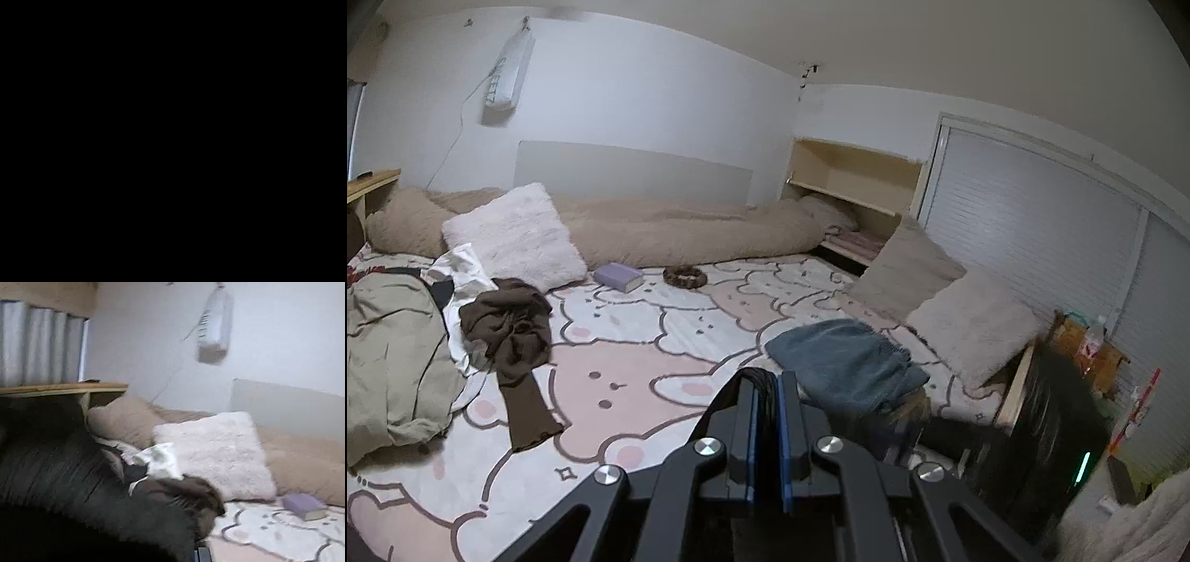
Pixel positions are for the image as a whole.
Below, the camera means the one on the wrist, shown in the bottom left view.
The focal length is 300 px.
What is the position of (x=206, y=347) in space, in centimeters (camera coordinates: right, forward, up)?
(15.3, 134.0, 34.2)

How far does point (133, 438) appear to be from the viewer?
3.891 ft

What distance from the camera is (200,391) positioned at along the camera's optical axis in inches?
57.24

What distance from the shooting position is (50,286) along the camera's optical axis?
4.256 feet

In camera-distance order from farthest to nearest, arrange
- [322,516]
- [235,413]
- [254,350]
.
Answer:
[254,350] > [235,413] > [322,516]

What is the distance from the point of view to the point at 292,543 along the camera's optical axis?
0.675m

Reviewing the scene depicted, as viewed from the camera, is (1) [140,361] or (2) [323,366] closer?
(2) [323,366]

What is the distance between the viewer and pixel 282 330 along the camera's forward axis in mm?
1296

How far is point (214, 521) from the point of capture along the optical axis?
78.3cm

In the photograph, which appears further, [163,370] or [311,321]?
[163,370]

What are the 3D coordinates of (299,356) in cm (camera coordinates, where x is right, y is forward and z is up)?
(57.5, 127.6, 32.5)

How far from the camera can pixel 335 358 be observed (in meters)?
1.215

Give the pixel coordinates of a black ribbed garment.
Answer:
(66,515)

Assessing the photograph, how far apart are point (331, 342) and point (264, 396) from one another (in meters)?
0.422

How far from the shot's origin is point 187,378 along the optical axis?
4.837ft

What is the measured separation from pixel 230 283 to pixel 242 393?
1.849 feet

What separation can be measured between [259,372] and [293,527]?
795 millimetres

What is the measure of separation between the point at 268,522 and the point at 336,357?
34.54 inches
